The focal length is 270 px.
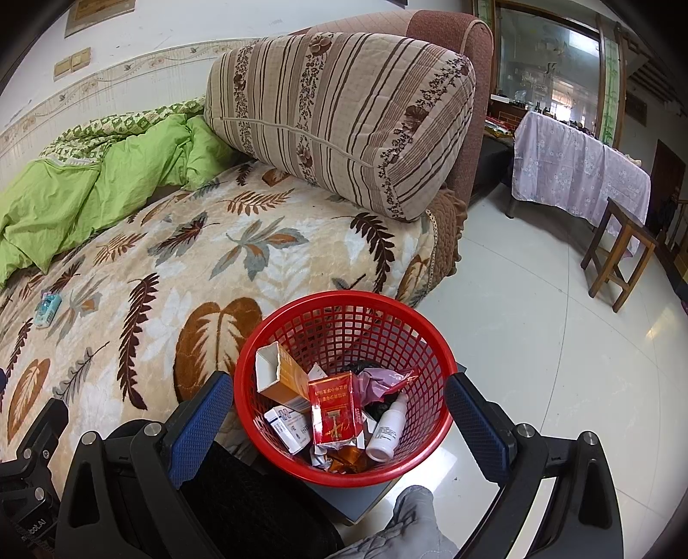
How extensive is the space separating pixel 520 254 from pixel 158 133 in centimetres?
164.6

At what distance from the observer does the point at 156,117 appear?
583 mm

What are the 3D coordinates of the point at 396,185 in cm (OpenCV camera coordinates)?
(8.7, -16.9, 37.0)

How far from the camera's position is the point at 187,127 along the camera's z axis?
655 millimetres

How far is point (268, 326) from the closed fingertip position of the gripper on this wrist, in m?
0.16

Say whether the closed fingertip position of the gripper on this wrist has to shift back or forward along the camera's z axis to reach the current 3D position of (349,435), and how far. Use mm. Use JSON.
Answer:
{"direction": "forward", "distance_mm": 119}

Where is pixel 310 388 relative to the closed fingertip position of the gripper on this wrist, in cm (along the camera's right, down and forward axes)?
(-3.4, 6.9, 16.0)

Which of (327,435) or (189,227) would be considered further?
(189,227)

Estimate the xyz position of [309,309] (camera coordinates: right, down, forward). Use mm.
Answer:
(-34, 15, 301)

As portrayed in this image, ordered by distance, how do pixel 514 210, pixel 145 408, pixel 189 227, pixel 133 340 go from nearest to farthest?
pixel 145 408 → pixel 133 340 → pixel 189 227 → pixel 514 210

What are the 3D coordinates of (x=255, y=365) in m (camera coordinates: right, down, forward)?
(-0.083, 0.068, 0.246)

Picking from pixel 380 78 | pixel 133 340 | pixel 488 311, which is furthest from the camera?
pixel 488 311

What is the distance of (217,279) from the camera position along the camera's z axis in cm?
33.2

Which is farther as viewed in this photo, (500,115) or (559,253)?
(500,115)

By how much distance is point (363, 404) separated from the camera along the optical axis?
0.28 m

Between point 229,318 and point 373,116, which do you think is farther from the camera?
point 373,116

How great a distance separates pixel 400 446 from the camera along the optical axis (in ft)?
0.80

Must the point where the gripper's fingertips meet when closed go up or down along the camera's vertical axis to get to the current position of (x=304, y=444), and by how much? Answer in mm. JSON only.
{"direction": "down", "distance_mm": 115}

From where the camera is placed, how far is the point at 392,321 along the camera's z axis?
0.30 meters

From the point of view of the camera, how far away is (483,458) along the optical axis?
66mm

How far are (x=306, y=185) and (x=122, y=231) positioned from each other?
1.637ft

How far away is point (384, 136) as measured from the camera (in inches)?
13.33

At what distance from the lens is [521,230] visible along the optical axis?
1325 mm

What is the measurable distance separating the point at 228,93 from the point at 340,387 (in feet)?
2.52

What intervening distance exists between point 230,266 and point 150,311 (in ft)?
0.43

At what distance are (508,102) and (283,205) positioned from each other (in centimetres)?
302.1

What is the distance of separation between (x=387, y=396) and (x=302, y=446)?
0.13 metres
